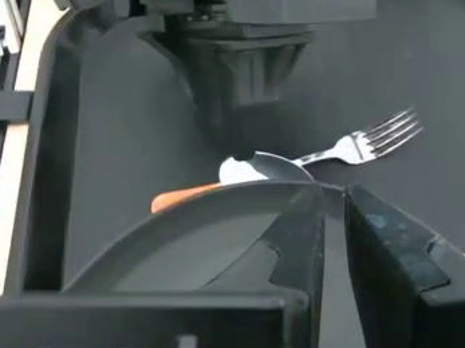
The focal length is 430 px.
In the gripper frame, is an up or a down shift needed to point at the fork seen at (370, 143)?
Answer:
Down.
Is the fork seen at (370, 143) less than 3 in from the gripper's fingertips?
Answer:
No.
